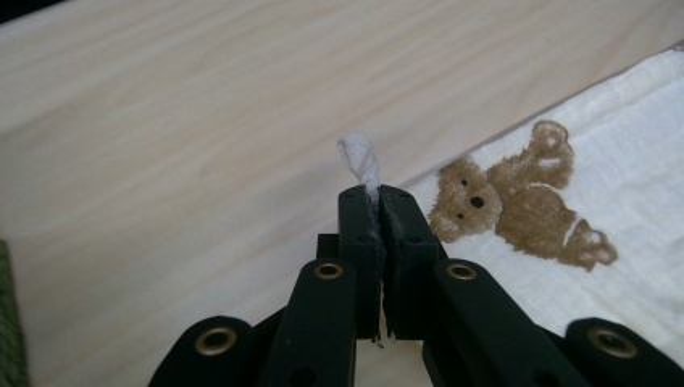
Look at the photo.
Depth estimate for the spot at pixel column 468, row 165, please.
about 16.3 cm

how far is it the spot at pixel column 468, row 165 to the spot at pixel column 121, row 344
about 16.4 cm

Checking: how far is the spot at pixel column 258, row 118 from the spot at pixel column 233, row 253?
about 7.3 cm

